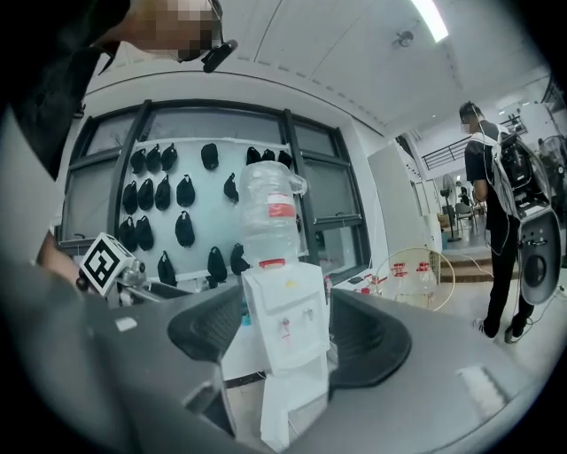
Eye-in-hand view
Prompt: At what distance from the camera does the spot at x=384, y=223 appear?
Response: 141.2 cm

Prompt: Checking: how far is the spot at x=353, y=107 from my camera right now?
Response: 159.0 cm

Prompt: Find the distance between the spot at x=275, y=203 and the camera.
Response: 53.7 cm

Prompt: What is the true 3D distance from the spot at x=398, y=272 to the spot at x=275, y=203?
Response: 126.7 cm

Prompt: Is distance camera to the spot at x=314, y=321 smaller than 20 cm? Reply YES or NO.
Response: NO

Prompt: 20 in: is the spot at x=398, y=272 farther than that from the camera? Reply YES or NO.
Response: YES

